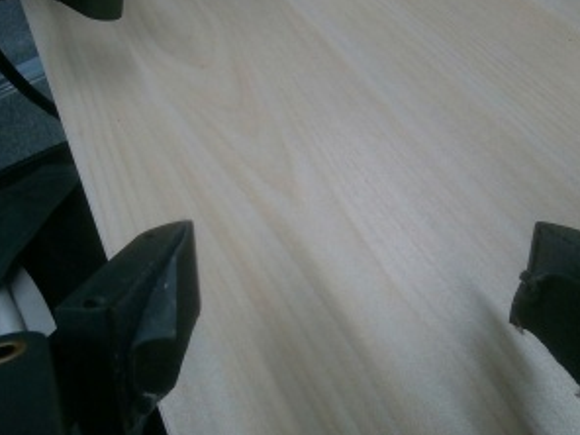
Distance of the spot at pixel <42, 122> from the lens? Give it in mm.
Roughly 1072 mm from the viewpoint.
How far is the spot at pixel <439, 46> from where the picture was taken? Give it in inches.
About 6.5 in from the camera.
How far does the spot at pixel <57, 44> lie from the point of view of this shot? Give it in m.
About 0.206 m from the camera.
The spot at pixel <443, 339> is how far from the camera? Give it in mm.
It's about 113 mm away.
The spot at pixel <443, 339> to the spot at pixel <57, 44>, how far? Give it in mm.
roughly 210 mm
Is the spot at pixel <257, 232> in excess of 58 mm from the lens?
Yep
